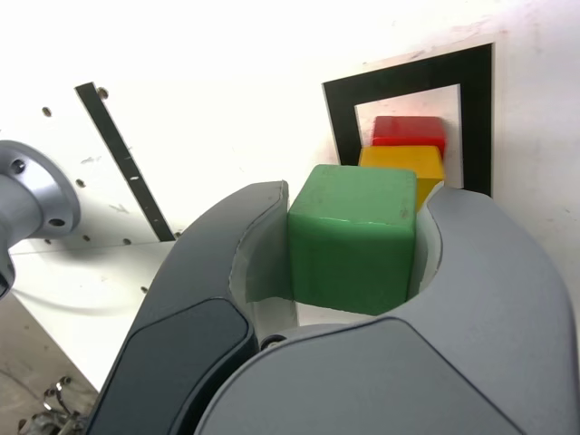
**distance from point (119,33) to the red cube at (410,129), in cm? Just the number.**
20.5

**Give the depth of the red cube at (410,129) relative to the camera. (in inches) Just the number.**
8.1

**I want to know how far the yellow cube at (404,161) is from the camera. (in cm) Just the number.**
18.3

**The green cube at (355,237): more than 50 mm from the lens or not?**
yes

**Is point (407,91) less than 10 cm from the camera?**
no

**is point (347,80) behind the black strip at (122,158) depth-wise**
no

